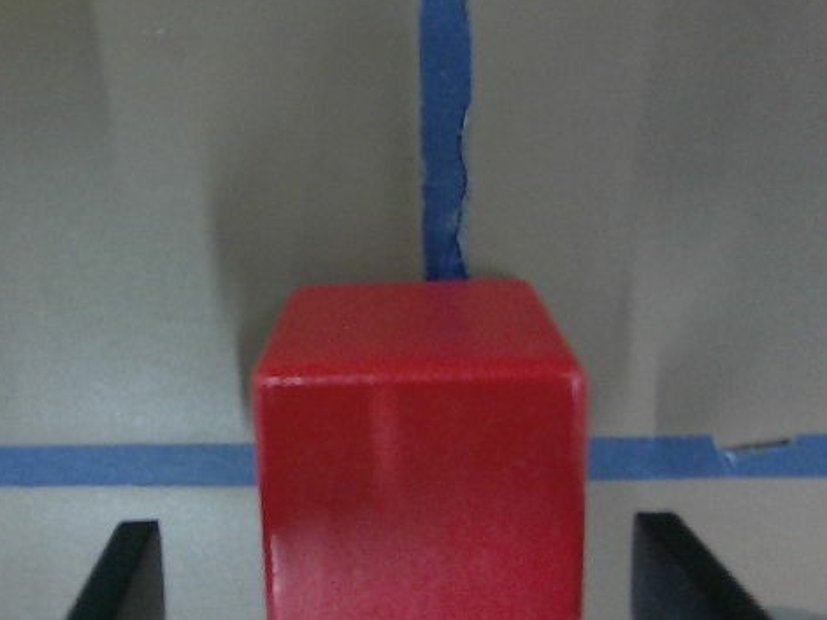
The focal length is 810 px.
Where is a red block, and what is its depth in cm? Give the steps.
Location: (420, 406)
Edge pixels: (260, 468), (583, 468)
Apparent span = 583 - 260 = 323 px
Real span ≈ 4.7 cm
Depth = focal length · real span / apparent span = 810 · 4.7 / 323 = 11.8 cm
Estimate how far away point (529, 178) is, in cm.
15.9
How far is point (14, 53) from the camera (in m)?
0.160
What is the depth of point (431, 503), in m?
0.120
